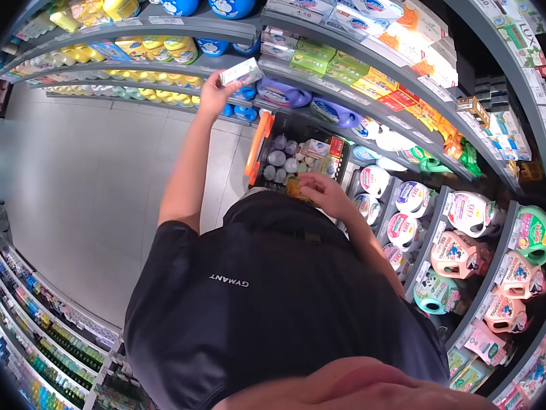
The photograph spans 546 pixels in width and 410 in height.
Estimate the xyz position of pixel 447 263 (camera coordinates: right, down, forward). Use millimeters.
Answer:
(735, 250, 632)

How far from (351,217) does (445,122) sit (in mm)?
606

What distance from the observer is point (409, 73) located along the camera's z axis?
0.306m

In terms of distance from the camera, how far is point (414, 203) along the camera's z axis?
3.008 ft

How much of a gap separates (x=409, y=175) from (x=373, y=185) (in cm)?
30.8

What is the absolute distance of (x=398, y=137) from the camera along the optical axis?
0.864 m

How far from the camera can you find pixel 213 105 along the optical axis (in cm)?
42.0

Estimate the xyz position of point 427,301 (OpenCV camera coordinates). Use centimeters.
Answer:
(67.7, 42.9, 66.8)

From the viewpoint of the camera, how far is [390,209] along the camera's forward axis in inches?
42.41

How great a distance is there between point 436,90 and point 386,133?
0.585m

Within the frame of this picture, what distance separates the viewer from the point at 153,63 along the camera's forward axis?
1.912ft

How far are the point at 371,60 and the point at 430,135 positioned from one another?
1.704 ft

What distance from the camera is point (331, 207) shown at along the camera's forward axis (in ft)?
1.449

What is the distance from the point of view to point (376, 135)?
0.904m

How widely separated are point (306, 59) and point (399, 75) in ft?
0.862

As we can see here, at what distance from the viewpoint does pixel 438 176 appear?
1.024 m

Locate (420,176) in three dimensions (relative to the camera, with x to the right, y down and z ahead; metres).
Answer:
(1.027, -0.194, 1.193)

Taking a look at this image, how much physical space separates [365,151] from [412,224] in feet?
1.919
